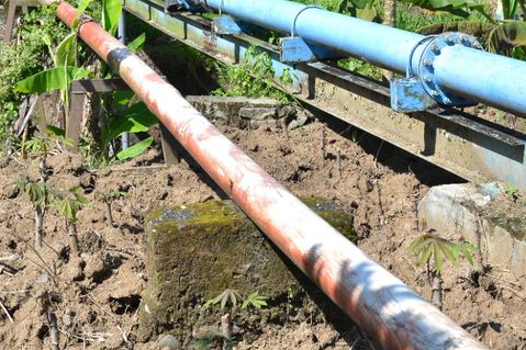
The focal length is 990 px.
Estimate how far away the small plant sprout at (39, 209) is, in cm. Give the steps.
Endpoints: (20, 178), (42, 245)
Actual span: about 31.0 cm
Span in pixels = sqrt((42 - 20)^2 + (245 - 178)^2) = 71 px
Depth = focal length * actual span / span in pixels = 990 * 31.0 / 71 = 432.3 cm
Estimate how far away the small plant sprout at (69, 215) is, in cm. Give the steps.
Endpoints: (80, 187), (71, 252)
Actual span: about 29.2 cm
Span in pixels = sqrt((80 - 71)^2 + (252 - 187)^2) = 66 px
Depth = focal length * actual span / span in pixels = 990 * 29.2 / 66 = 438.0 cm
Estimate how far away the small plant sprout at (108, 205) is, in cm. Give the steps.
Endpoints: (111, 191), (111, 227)
Actual span: about 17.7 cm
Span in pixels = 227 - 191 = 36 px
Depth = focal length * actual span / span in pixels = 990 * 17.7 / 36 = 486.8 cm
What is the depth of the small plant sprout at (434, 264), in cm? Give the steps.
Endpoints: (476, 247), (432, 302)
Actual span: about 22.4 cm
Span in pixels = sqrt((476 - 432)^2 + (302 - 247)^2) = 70 px
Depth = focal length * actual span / span in pixels = 990 * 22.4 / 70 = 316.8 cm
